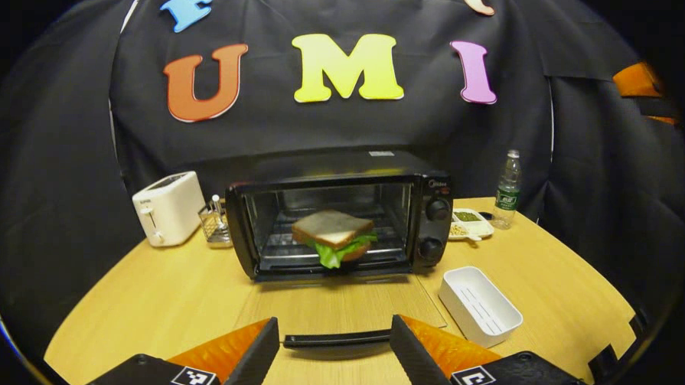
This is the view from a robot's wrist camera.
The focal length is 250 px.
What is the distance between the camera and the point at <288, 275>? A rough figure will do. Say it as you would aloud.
three hundred seventy-one millimetres

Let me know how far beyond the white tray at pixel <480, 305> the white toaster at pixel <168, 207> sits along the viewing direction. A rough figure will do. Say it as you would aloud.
one hundred seventy-two millimetres

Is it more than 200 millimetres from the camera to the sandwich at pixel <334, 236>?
yep

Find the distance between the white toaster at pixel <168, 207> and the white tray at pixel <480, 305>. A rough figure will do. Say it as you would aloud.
six hundred fifty-seven millimetres

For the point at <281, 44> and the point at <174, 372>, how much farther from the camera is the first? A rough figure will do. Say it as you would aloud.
five hundred eighty-three millimetres

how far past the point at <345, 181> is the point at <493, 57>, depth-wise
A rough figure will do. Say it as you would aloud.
three hundred twenty-nine millimetres

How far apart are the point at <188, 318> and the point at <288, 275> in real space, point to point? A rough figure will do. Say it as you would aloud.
one hundred ninety-two millimetres

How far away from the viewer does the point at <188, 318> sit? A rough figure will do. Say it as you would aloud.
two hundred eighty-two millimetres

